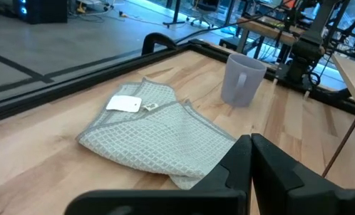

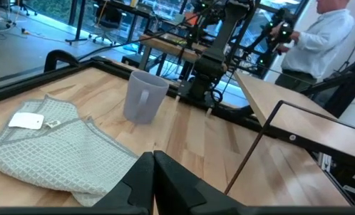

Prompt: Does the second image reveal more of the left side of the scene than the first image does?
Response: No.

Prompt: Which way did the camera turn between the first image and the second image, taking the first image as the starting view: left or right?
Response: Right.

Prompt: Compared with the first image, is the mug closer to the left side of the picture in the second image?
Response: Yes.

